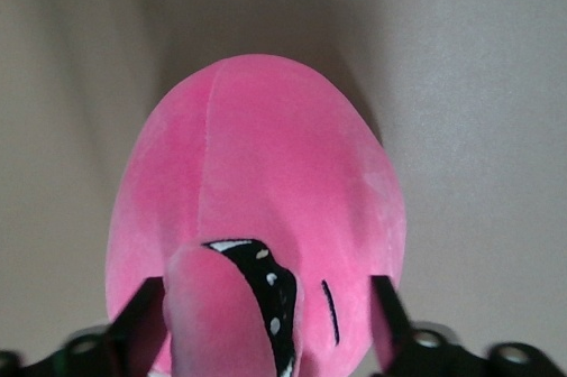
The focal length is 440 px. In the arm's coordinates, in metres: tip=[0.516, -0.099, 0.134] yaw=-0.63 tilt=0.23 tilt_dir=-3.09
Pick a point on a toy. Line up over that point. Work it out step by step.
Toy: at (255, 231)
Going straight down, the gripper lands at: (314, 171)
Error right in the picture ≈ -0.002 m
Error up in the picture ≈ 0.027 m (as if seen from straight overhead; perspective puts the point's pixel below the landing spot)
Picture right, in the arm's axes = (cos(yaw), sin(yaw)) = (cos(-0.63), sin(-0.63)) = (0.808, -0.589)
Picture up, in the arm's axes = (-sin(yaw), cos(yaw)) = (0.589, 0.808)
Move = error right × picture right + error up × picture up = -0.002 × (0.808, -0.589) + 0.027 × (0.589, 0.808) = (0.014, 0.023) m
Target = tip + move = (0.516, -0.099) + (0.014, 0.023) = (0.530, -0.076) m
Distance to move = √(0.014² + 0.023²) = 0.027 m
Lined up before the move (within 0.02 m)? 0.027 ≥ 0.02, so no
